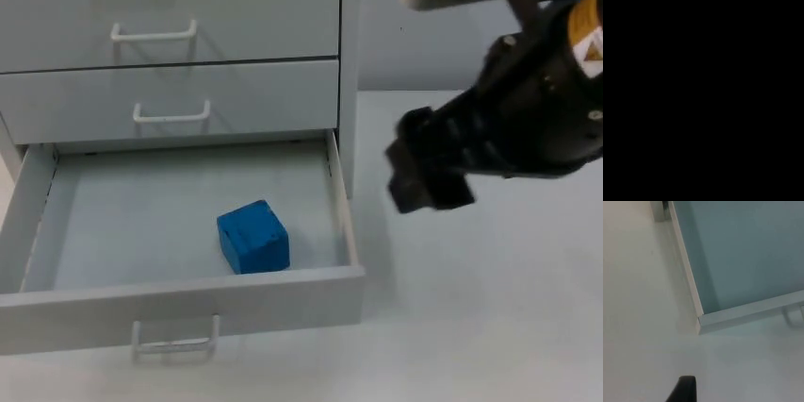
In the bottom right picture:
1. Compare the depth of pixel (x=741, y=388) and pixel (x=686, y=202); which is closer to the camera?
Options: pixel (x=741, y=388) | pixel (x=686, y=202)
pixel (x=741, y=388)
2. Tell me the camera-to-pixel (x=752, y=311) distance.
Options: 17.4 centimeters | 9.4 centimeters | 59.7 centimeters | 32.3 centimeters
32.3 centimeters
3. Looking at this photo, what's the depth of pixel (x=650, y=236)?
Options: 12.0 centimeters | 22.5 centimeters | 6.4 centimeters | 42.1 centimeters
42.1 centimeters
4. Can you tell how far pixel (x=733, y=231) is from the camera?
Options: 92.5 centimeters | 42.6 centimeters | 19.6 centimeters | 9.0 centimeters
42.6 centimeters
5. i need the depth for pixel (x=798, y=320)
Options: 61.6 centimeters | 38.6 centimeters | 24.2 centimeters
38.6 centimeters
